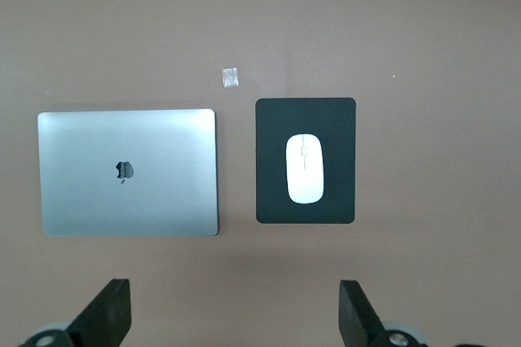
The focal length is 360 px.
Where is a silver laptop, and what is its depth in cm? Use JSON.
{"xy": [123, 173], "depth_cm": 59.2}
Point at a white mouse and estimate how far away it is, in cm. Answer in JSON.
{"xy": [304, 164], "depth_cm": 57.6}
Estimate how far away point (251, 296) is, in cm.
60.2
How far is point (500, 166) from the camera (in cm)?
56.9
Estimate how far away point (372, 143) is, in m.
0.577
